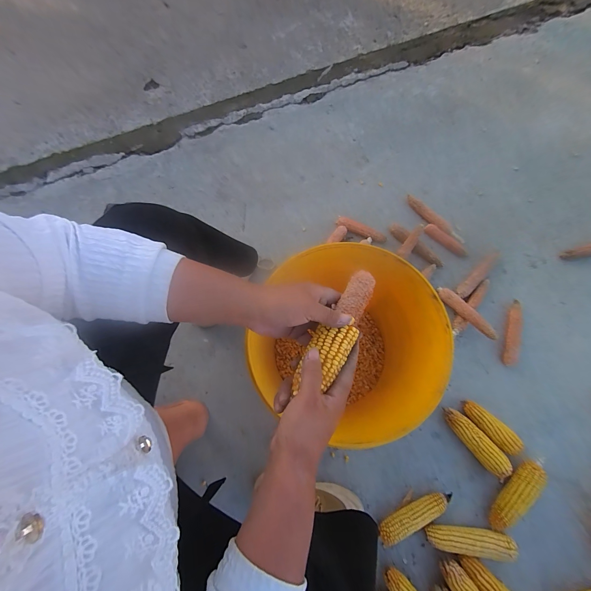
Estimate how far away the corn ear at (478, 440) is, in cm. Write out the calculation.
Edges: (443, 410), (509, 476)
True span ≈ 21.8 cm
Span in the image = √((509 − 443)² + (476 − 410)²) = 93 px
Focal length ≈ 280 px
Depth = focal length × true span / span in the image = 280 × 21.8 / 93 = 65.6 cm
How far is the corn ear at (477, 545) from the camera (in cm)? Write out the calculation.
Edges: (425, 534), (517, 549)
True span ≈ 20.0 cm
Span in the image = √((517 − 425)² + (549 − 534)²) = 93 px
Depth = focal length × true span / span in the image = 280 × 20.0 / 93 = 60.2 cm
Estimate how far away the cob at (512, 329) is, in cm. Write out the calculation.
Edges: (516, 300), (508, 366)
True span ≈ 17.2 cm
Span in the image = √((516 − 508)² + (366 − 300)²) = 66 px
Depth = focal length × true span / span in the image = 280 × 17.2 / 66 = 73.0 cm
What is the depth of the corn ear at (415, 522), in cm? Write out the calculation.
Edges: (379, 536), (451, 493)
True span ≈ 18.4 cm
Span in the image = √((451 − 379)² + (536 − 493)²) = 84 px
Depth = focal length × true span / span in the image = 280 × 18.4 / 84 = 61.3 cm
